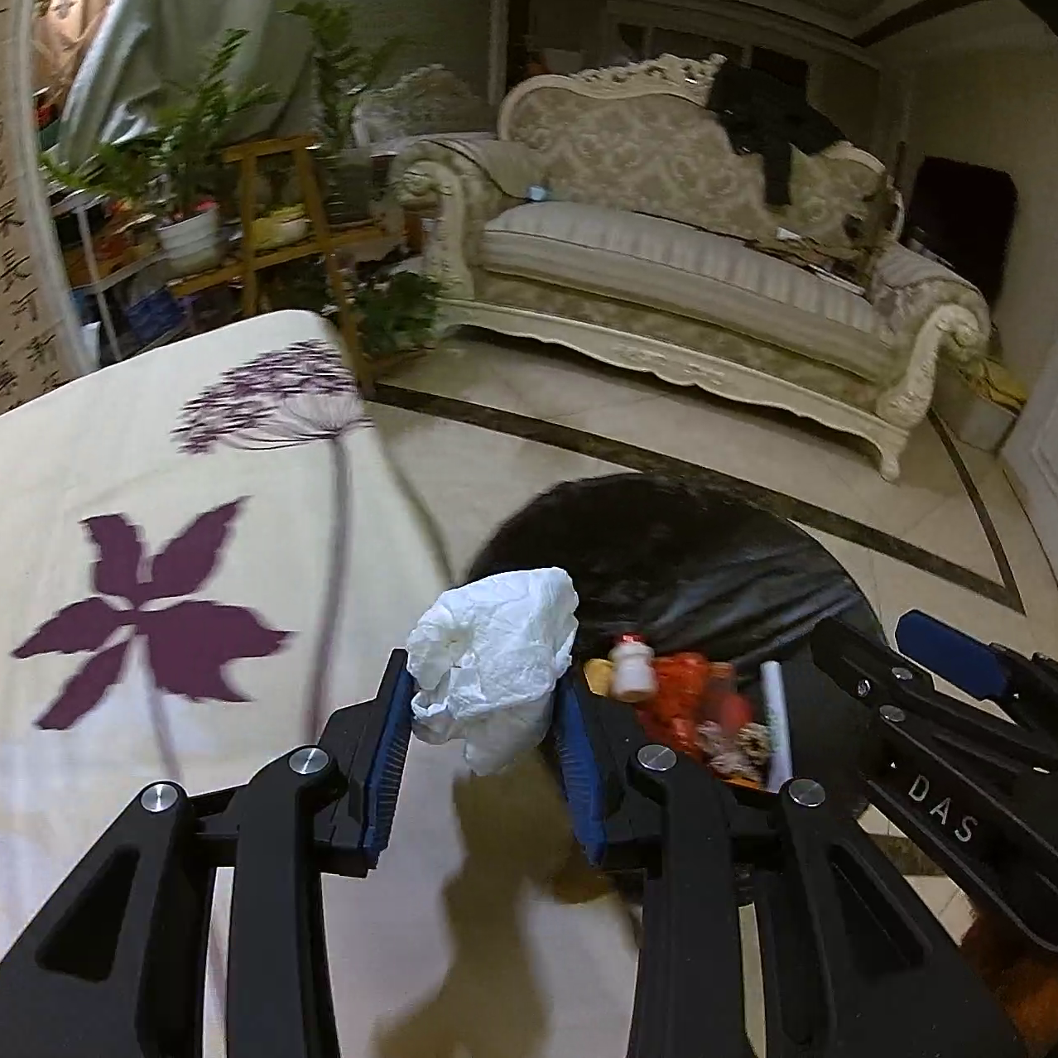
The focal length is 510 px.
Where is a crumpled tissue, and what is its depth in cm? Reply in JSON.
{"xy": [496, 661], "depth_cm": 9.9}
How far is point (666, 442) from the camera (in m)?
1.29
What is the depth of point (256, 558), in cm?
18.7
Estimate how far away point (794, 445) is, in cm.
132.0
